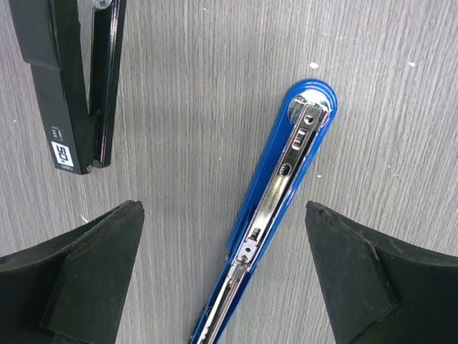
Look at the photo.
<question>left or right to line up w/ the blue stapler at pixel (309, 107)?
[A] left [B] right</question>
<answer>[B] right</answer>
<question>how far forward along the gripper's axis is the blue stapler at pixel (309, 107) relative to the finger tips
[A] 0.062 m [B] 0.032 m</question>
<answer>[A] 0.062 m</answer>
